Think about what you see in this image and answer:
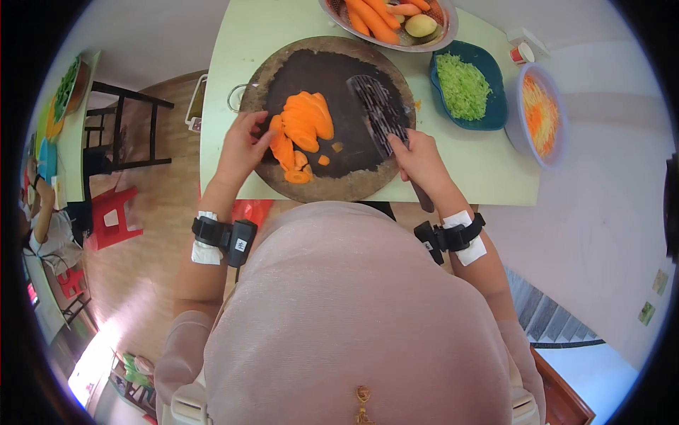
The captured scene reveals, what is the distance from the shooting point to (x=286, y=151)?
0.363 m

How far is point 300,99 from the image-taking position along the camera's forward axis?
34.1 centimetres

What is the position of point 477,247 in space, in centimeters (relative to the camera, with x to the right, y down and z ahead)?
(17.9, 5.5, 26.8)

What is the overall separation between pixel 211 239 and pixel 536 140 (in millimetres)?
764

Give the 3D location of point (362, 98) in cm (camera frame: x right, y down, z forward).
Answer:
(2.0, -19.2, 34.7)

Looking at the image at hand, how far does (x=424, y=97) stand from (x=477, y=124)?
15.6 cm

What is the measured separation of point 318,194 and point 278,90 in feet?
0.702

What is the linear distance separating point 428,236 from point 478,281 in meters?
0.107

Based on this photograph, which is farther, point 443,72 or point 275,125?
point 443,72

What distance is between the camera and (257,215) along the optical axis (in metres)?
0.985

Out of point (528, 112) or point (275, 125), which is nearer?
point (275, 125)

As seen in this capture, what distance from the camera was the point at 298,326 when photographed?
0.439 ft

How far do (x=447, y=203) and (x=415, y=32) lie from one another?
1.315ft

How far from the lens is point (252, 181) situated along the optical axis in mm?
420

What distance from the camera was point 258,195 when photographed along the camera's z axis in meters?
0.433

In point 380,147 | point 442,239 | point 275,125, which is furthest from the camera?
point 380,147

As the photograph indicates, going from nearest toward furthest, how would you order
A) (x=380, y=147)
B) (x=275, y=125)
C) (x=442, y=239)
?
(x=442, y=239)
(x=275, y=125)
(x=380, y=147)

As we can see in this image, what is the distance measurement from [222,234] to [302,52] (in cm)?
35.5

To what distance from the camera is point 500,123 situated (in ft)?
1.376

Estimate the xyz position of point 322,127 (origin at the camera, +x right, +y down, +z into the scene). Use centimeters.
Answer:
(-5.0, -14.2, 36.3)

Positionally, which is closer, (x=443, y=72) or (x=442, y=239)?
(x=442, y=239)

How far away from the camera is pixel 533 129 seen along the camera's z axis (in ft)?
1.317

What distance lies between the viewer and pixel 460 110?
16.94 inches
